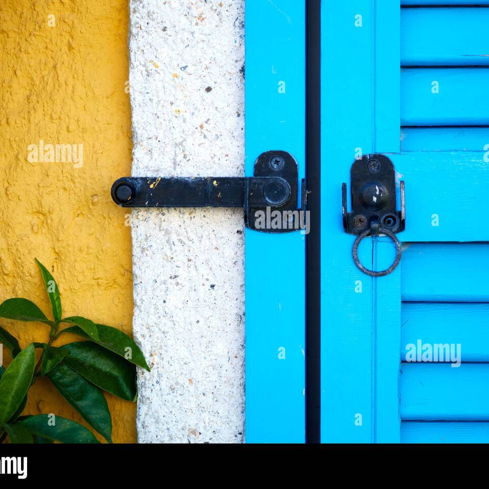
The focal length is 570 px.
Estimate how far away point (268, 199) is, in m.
0.429
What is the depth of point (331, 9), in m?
0.435
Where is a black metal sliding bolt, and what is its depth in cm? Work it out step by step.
Location: (227, 192)
Opposite edges: (111, 191), (304, 194)
Span in the image = √((304 − 111)² + (194 − 191)²) = 193 px
Actual span ≈ 14.5 cm
Depth = focal length × actual span ÷ span in the image = 570 × 14.5 ÷ 193 = 42.8 cm
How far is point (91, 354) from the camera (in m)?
0.434
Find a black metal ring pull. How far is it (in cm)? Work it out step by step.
Location: (370, 234)
Opposite edges: (351, 256), (401, 247)
Span in the image = √((401 − 351)² + (256 − 247)²) = 51 px
Actual span ≈ 3.8 cm
Depth = focal length × actual span ÷ span in the image = 570 × 3.8 ÷ 51 = 42.5 cm
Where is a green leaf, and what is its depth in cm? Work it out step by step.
Location: (115, 343)
Opposite edges: (66, 328), (150, 369)
Span in the image = √((150 − 66)² + (369 − 328)²) = 93 px
Actual span ≈ 6.9 cm
Depth = focal length × actual span ÷ span in the image = 570 × 6.9 ÷ 93 = 42.3 cm
